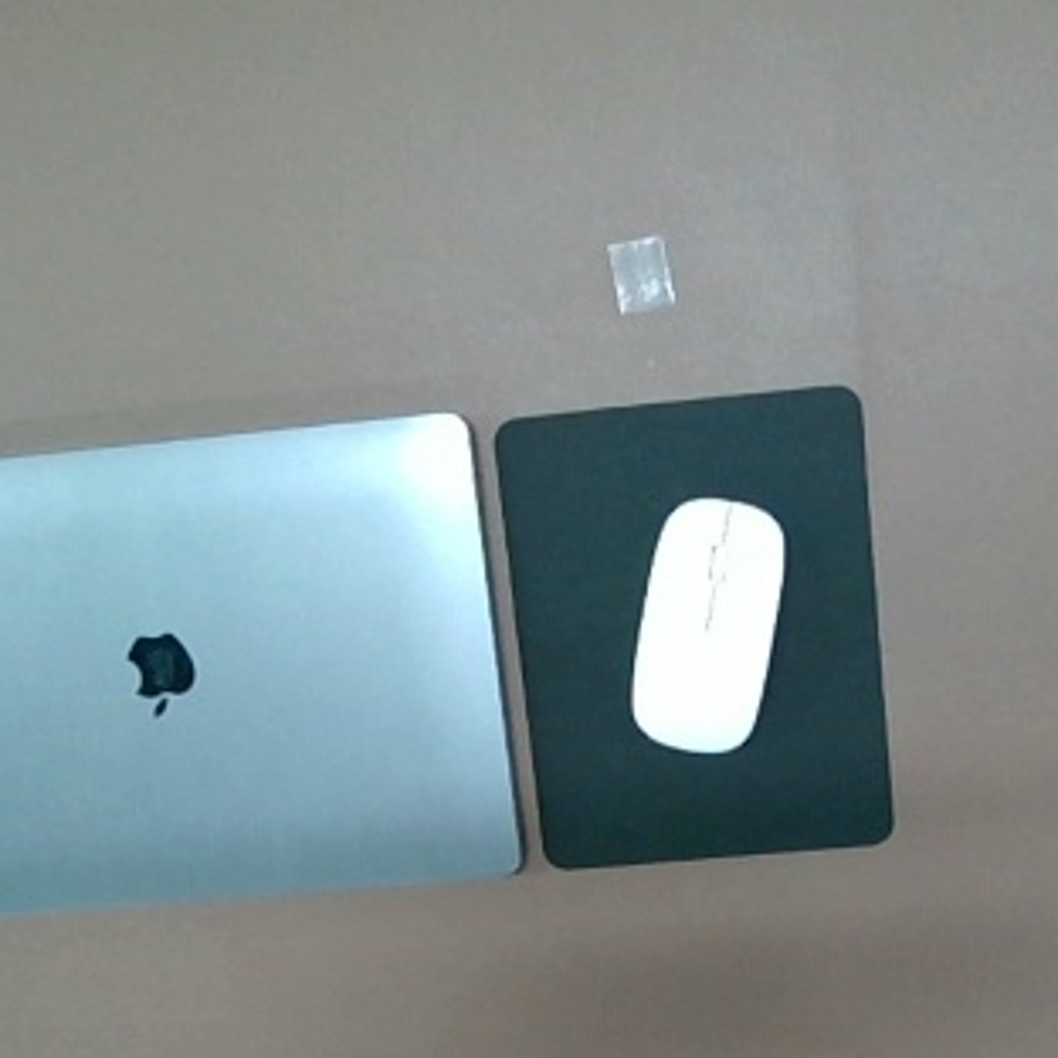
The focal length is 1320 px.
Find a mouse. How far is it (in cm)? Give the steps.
Position in the image: (707, 639)
Endpoints: (686, 752), (728, 501)
Span in pixels = √((728 − 686)² + (752 − 501)²) = 254 px
Actual span ≈ 11.4 cm
Depth = focal length × actual span ÷ span in pixels = 1320 × 11.4 ÷ 254 = 59.2 cm
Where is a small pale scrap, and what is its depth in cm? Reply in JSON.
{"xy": [639, 262], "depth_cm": 56.5}
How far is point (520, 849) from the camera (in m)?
0.610
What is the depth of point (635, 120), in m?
0.554
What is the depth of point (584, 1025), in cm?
62.9
